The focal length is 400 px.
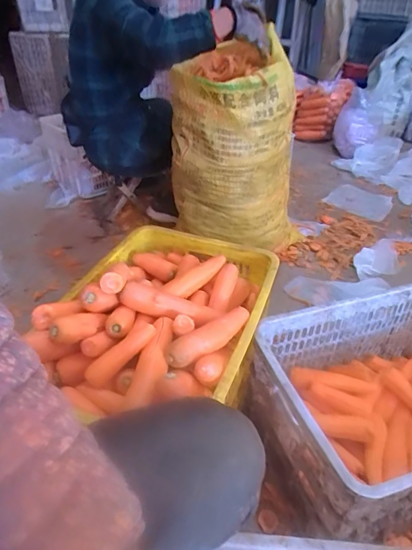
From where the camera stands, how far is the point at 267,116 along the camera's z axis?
1.150 m

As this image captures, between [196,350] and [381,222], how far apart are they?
1.375m

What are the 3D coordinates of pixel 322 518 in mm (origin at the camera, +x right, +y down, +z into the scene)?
(192, 400, 664)

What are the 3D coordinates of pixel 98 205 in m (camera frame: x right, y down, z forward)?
(-0.514, -0.331, 1.933)

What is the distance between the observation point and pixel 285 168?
1287mm

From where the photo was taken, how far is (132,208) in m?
1.722

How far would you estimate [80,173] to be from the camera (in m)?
2.074

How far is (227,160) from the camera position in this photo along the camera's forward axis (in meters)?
1.169

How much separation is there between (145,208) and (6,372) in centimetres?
149.9

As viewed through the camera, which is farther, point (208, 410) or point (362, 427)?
point (362, 427)

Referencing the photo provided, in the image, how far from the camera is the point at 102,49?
1.340m

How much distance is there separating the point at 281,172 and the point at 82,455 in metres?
1.117

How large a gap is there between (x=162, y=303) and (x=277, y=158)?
667mm

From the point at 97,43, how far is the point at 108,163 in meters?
0.403

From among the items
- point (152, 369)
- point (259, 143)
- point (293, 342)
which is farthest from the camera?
point (259, 143)

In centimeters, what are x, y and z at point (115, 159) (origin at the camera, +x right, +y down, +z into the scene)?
(-34.8, -44.1, 154.5)

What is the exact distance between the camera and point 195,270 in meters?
0.879

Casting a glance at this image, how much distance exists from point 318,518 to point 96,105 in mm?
1420

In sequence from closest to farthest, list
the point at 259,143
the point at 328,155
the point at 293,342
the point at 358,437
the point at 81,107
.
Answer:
the point at 358,437, the point at 293,342, the point at 259,143, the point at 81,107, the point at 328,155

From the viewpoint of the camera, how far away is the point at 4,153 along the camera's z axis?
101.37 inches

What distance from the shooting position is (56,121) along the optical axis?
2.020 metres

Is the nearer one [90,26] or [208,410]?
[208,410]

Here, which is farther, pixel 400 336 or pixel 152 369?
pixel 400 336
